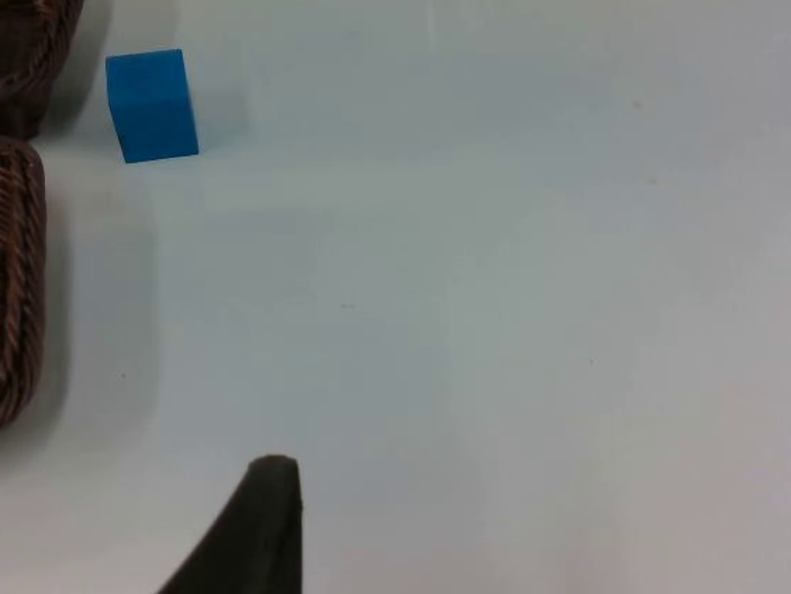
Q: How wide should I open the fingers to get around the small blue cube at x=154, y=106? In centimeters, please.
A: approx. 4.8 cm
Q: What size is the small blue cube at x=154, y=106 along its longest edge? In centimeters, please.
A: approx. 6.8 cm
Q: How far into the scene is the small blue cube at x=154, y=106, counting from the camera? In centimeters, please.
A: approx. 53.0 cm
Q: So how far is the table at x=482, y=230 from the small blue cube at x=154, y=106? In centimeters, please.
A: approx. 21.5 cm
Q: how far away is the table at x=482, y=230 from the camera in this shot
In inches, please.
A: approx. 20.5 in
